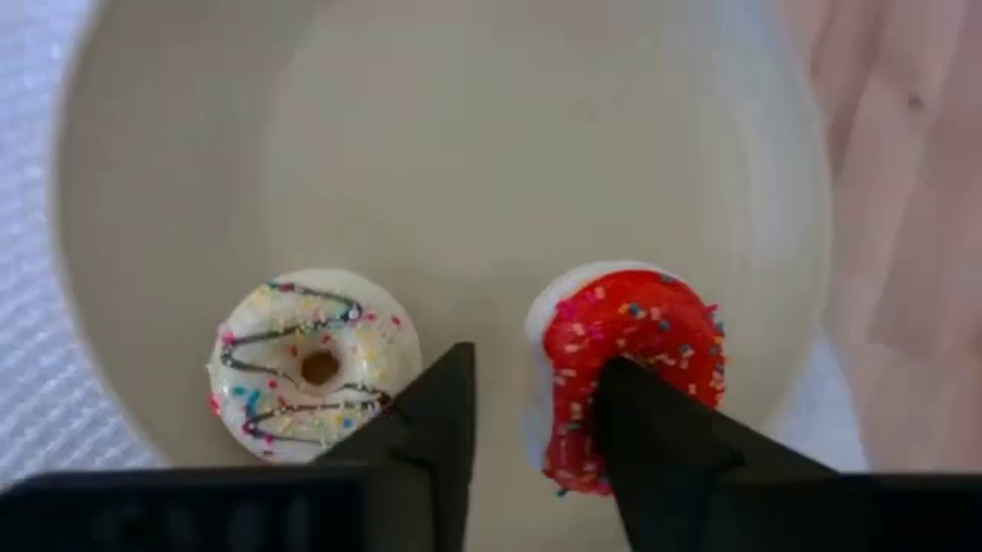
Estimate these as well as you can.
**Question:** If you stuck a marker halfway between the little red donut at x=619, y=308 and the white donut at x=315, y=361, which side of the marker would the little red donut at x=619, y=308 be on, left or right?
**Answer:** right

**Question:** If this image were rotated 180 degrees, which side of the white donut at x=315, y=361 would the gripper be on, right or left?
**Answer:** left

